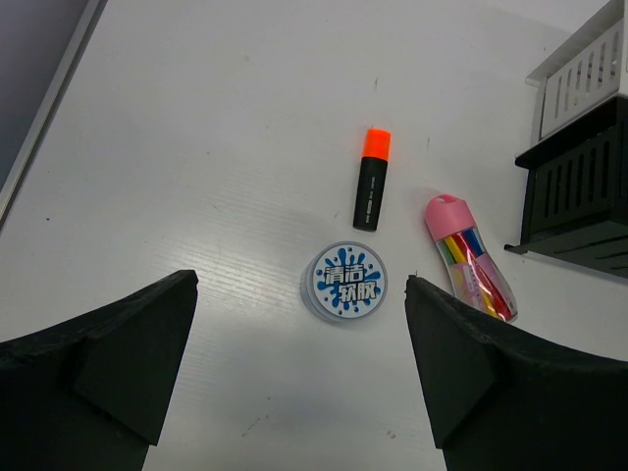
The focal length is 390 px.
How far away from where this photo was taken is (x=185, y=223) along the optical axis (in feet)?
1.20

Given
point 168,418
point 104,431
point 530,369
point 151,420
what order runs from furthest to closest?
point 168,418 > point 151,420 > point 104,431 > point 530,369

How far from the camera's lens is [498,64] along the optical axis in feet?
1.47

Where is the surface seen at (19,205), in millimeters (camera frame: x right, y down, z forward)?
(-269, -31, 348)

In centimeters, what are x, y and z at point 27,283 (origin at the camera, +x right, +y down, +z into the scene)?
(-25.2, 3.9, 33.6)

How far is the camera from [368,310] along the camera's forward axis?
30.1 centimetres

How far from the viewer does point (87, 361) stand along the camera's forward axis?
8.0 centimetres

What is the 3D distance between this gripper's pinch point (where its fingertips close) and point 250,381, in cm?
23.1

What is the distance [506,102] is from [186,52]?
14.14 inches

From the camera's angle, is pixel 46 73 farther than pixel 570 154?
Yes

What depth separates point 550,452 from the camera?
0.201 feet

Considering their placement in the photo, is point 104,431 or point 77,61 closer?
point 104,431

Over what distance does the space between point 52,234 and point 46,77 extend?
0.17 meters

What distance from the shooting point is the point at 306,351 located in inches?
14.03

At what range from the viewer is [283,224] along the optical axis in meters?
0.38

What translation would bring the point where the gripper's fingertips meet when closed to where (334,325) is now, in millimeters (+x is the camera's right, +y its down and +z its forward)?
(25, 65, 215)

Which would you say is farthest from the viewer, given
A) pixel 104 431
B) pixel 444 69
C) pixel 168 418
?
pixel 444 69

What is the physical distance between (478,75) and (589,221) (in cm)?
22.7

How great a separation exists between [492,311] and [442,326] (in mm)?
271

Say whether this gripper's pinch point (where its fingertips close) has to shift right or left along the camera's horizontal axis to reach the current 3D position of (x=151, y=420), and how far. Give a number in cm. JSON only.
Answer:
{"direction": "left", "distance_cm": 4.1}

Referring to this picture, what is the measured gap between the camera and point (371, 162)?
1.263ft

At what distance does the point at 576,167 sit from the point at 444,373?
32.0cm

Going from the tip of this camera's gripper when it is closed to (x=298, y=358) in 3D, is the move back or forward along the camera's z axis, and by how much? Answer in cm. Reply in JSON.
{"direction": "forward", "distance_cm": 20.5}

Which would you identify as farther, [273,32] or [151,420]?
[273,32]

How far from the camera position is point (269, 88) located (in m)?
0.40

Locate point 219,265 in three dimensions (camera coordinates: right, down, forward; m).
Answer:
(-0.089, 0.025, 0.361)

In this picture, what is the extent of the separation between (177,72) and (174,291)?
34.0cm
